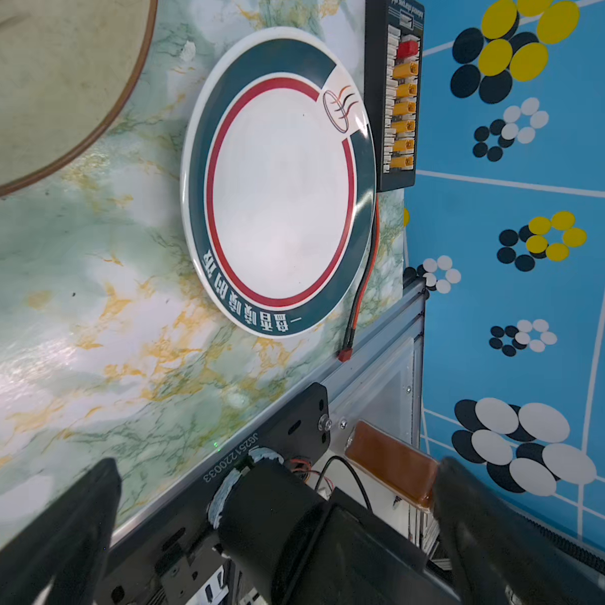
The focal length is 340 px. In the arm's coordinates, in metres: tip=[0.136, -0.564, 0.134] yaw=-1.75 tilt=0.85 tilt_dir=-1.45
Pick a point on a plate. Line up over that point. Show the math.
Plate: pixel (279, 158)
Going straight down, the gripper lands at: (106, 354)
Offset right in the image ~ 0.121 m
Offset up in the image ~ 0.094 m
Image right, in the arm's axes = (cos(yaw), sin(yaw)) = (cos(-1.75), sin(-1.75)) = (-0.178, -0.984)
Image up, in the arm's axes = (-sin(yaw), cos(yaw)) = (0.984, -0.178)
Move = offset right * image right + offset up * image up = 0.121 * (-0.178, -0.984) + 0.094 * (0.984, -0.178) = (0.071, -0.136) m
Goal = tip + move = (0.136, -0.564) + (0.071, -0.136) = (0.207, -0.700) m
Length of the move = sqrt(0.071**2 + (-0.136)**2) = 0.153 m
Already lined up (within 0.02 m)? 0.153 >= 0.02, so no
